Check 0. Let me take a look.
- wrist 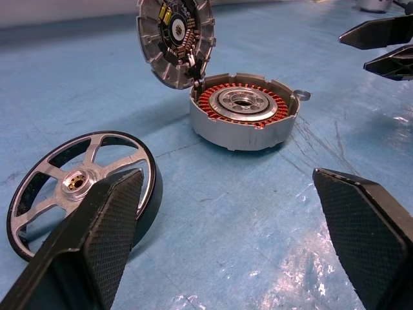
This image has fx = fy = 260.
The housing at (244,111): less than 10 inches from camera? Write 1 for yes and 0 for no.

1

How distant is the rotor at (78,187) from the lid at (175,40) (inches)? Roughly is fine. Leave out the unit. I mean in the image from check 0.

5

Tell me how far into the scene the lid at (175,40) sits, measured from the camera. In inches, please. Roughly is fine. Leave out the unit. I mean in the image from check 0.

8

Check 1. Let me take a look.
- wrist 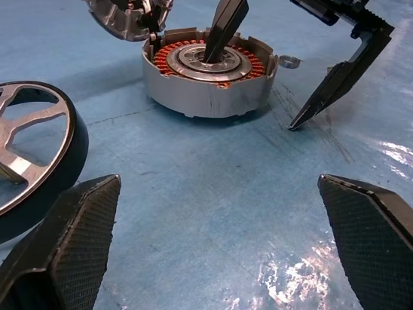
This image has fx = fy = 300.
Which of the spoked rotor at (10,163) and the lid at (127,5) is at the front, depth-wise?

spoked rotor

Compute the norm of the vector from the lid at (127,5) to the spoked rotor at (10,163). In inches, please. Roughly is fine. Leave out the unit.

5

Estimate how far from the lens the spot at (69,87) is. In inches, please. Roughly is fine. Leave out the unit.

9

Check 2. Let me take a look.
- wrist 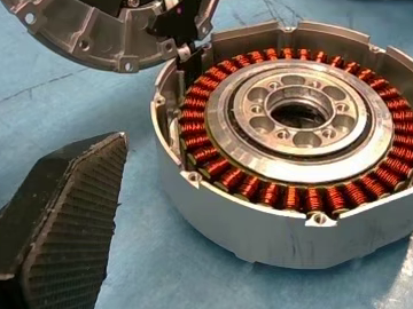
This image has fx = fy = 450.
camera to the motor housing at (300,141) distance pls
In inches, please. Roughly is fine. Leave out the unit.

5

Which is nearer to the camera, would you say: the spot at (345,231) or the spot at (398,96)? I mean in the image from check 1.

spot at (345,231)

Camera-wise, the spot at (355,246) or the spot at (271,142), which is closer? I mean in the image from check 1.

spot at (355,246)

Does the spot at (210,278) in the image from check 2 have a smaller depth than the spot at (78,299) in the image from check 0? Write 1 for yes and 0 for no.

0

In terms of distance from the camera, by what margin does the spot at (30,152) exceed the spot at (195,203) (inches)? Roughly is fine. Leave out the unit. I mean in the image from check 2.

2

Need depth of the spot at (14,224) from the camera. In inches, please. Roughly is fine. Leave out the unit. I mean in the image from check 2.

3

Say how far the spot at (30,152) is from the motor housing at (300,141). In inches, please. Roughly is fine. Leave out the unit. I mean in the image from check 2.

4

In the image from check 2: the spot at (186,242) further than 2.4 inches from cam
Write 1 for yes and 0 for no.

1

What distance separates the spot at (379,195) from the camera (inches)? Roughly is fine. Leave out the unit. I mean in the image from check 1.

3

